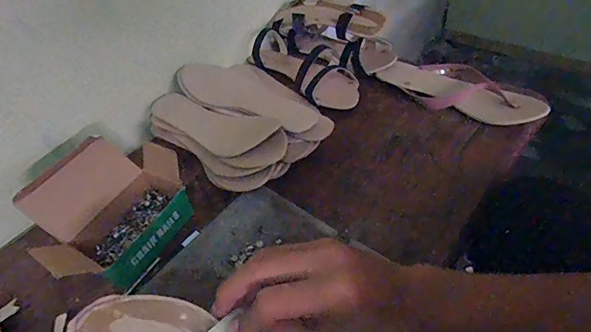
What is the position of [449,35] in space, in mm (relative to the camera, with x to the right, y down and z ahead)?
(474, -402, 1215)

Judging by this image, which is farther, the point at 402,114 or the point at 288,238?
the point at 402,114

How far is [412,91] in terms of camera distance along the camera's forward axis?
22.44 inches

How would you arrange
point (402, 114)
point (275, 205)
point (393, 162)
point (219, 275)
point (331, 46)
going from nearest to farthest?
point (219, 275) → point (275, 205) → point (393, 162) → point (402, 114) → point (331, 46)

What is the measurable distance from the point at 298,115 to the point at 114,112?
26.2 centimetres

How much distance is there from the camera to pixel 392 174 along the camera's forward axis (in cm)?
49.4

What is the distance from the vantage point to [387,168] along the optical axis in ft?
1.644

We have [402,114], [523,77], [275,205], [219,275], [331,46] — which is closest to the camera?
[219,275]

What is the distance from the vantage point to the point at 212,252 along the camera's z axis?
1.419 feet

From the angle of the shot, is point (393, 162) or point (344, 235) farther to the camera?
point (393, 162)

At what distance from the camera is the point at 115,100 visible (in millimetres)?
553

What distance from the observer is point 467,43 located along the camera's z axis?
4.079 feet

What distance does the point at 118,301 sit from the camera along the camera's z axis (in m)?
0.262

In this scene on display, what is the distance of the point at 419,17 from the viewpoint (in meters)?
1.138

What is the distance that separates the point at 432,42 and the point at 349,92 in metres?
0.768

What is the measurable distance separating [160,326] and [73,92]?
38.5 centimetres

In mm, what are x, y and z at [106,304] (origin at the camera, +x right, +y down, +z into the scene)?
(-126, 92, 262)

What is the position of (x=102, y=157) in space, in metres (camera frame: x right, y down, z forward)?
(-0.234, -0.010, 0.478)

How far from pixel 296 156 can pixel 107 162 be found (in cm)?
23.1

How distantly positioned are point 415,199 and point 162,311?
0.315 metres

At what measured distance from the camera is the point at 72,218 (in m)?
0.447

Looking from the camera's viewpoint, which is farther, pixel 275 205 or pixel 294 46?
pixel 294 46

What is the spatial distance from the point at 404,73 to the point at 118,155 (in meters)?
0.409
